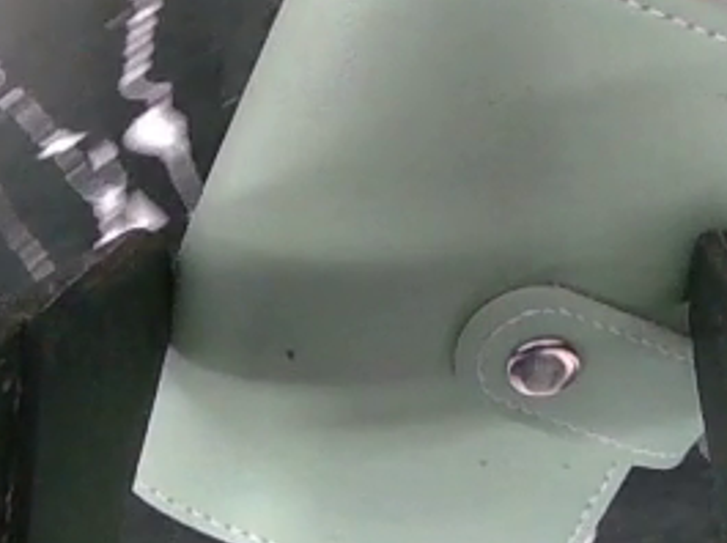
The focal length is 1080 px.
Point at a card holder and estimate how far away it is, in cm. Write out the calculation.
Position in the image: (497, 119)
Opposite edges: (225, 145), (690, 362)
Apparent span = √((690 - 225)² + (362 - 145)²) = 513 px
Physical span ≈ 6.7 cm
Depth = focal length · physical span / apparent span = 1080 · 6.7 / 513 = 14.1 cm
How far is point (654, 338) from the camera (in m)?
0.142
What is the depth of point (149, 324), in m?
0.135
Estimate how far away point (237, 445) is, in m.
0.151
